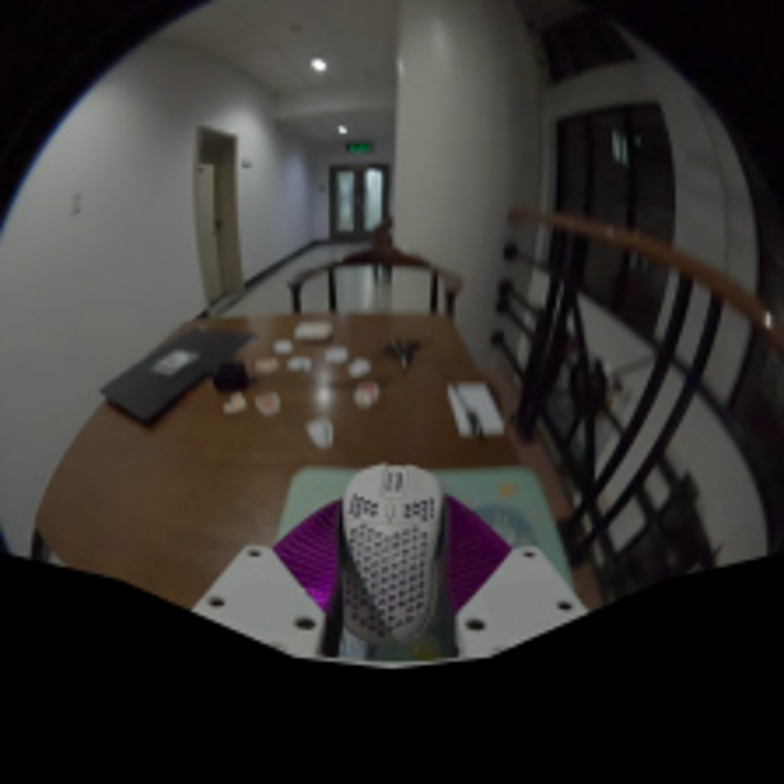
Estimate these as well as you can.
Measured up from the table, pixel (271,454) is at 0.0cm.
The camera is 24.9cm above the table.
